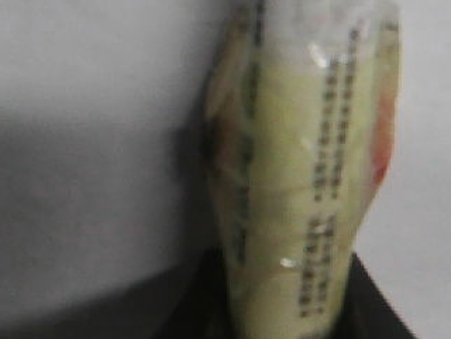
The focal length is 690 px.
The planar move that aligns the end effector with the marker at (316, 119) is 0.4 cm to the right and 4.3 cm up.
